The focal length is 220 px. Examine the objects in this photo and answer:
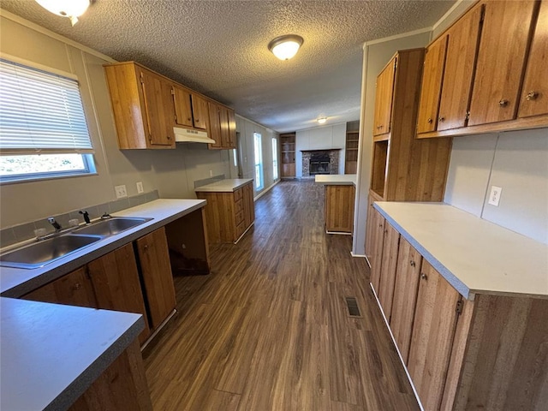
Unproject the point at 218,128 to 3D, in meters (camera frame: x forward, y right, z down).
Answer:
(3.57, -0.91, -1.27)

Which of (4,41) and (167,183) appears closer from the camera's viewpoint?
(4,41)

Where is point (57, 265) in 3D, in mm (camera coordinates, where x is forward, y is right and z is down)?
(1101, -1093, 301)

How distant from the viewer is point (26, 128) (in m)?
1.48

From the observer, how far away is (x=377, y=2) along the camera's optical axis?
1619 millimetres

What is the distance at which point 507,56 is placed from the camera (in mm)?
994

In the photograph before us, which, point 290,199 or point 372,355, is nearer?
point 372,355

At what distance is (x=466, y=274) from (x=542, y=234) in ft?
2.14

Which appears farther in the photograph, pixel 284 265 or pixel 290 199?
pixel 290 199

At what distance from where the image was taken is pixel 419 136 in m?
1.85

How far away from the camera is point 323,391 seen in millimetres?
1354

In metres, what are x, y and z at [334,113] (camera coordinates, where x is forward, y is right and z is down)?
(6.77, 1.88, -2.86)

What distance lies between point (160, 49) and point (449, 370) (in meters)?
2.95

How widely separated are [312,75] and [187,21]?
6.33ft

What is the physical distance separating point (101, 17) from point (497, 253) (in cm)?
272

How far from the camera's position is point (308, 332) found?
179cm

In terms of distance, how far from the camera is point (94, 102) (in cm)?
189

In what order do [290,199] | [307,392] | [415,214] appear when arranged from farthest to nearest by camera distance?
1. [290,199]
2. [415,214]
3. [307,392]

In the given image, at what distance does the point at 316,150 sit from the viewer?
33.3ft

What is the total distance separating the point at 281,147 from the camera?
10.8 m

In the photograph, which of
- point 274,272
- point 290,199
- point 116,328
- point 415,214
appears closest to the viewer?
point 116,328

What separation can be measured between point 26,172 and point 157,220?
0.87 m

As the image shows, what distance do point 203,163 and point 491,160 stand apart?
11.5 feet
